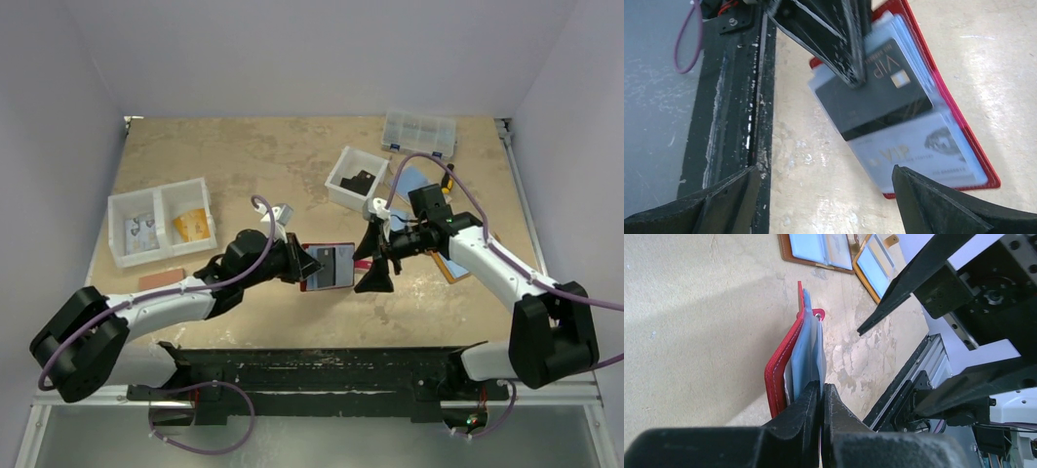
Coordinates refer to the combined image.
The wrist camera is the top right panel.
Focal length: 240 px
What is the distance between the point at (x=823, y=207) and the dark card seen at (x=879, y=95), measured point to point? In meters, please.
0.160 m
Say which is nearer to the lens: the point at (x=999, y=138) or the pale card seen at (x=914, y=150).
the pale card seen at (x=914, y=150)
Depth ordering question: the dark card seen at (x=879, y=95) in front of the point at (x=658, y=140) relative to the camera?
yes
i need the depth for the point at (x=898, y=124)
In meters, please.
0.181 m
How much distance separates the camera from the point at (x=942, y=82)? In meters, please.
0.161 m
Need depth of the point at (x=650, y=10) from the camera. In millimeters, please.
548 mm
